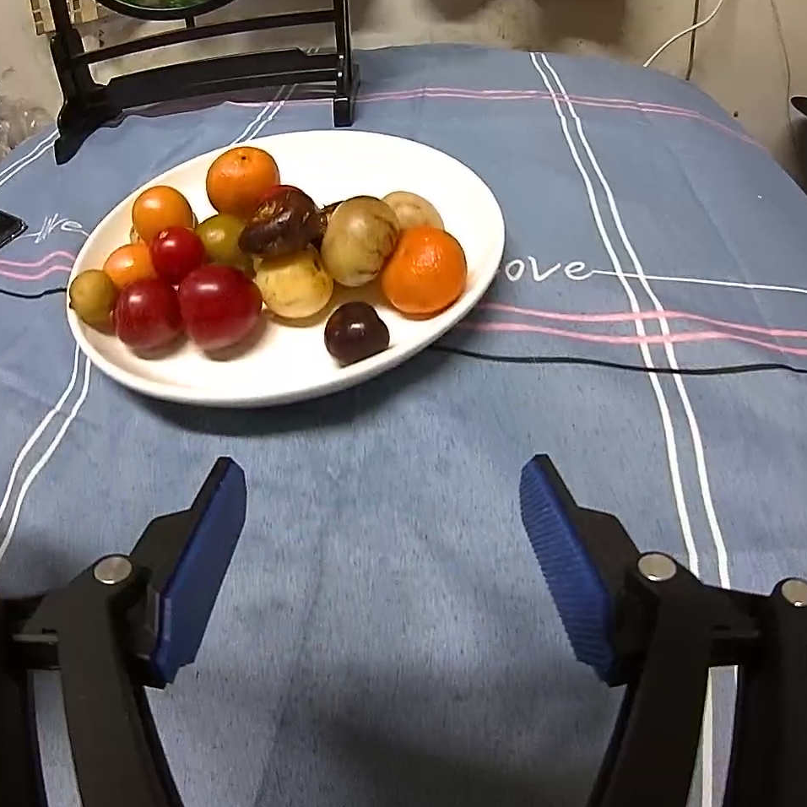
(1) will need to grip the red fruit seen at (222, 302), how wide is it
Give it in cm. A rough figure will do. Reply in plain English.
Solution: Just about 4 centimetres.
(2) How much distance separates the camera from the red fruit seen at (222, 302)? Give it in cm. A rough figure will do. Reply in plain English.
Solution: I'd say 23 centimetres.
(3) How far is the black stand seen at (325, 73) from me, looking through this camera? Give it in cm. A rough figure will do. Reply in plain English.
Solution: Its depth is about 51 centimetres.
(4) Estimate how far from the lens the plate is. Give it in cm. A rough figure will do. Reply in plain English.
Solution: Roughly 24 centimetres from the viewpoint.
